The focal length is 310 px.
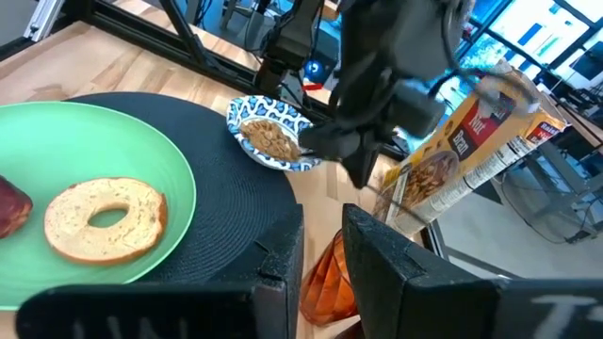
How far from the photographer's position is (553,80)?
384.2cm

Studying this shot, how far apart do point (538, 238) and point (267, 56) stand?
322.6 cm

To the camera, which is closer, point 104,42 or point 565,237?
point 104,42

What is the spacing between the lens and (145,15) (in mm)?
664

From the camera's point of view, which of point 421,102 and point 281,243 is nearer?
point 281,243

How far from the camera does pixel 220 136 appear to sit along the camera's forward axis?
0.520 metres

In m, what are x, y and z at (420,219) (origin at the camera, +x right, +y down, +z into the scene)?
(0.180, 0.077, 0.451)

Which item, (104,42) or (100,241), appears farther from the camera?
(104,42)

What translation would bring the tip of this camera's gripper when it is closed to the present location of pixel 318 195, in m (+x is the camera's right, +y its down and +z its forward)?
(0.025, 0.030, 0.427)

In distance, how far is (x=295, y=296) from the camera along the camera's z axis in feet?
0.273

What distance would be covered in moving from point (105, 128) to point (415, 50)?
1.221ft

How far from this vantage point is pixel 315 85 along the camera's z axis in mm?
813

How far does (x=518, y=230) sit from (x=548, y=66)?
106.98 inches

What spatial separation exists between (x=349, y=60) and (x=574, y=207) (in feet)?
13.173

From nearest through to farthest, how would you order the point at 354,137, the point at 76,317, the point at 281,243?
the point at 76,317 → the point at 281,243 → the point at 354,137

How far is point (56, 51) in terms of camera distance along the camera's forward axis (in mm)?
481

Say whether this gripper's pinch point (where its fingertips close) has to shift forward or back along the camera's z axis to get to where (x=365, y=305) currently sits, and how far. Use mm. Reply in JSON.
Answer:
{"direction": "back", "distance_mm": 28}

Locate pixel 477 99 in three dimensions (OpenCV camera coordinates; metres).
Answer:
(0.290, -0.111, 0.495)

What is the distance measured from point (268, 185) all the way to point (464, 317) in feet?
1.504

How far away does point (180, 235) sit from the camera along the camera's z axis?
334 mm

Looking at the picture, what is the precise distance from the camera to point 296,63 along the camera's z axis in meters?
0.594

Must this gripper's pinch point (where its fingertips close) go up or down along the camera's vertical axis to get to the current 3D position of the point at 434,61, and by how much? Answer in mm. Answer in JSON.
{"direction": "up", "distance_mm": 104}

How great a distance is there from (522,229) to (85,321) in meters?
3.416

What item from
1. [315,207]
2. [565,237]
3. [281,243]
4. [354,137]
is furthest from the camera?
[565,237]

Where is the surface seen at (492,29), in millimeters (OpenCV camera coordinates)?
(2705, -1925, 4244)

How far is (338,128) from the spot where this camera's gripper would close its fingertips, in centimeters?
20.9

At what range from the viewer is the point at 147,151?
402 millimetres
